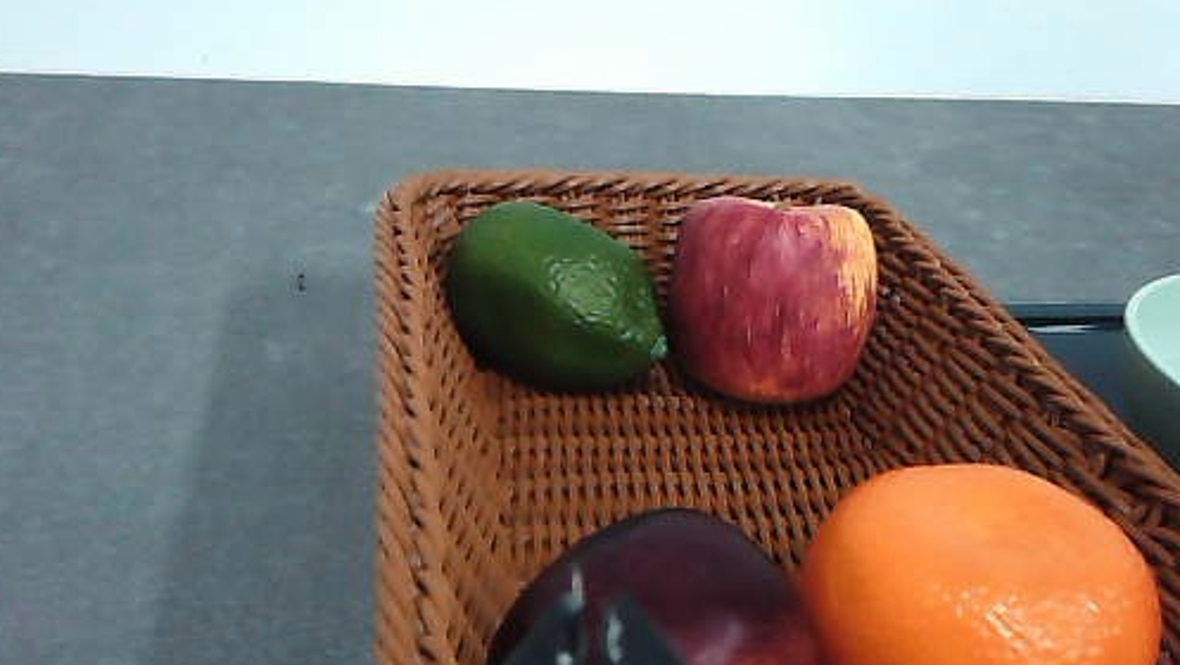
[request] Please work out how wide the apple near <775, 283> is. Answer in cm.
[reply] 6.7 cm
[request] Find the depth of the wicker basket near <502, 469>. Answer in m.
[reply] 0.338 m
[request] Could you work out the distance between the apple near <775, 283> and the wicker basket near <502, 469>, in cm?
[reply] 10.4 cm
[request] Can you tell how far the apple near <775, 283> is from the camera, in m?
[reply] 0.342 m
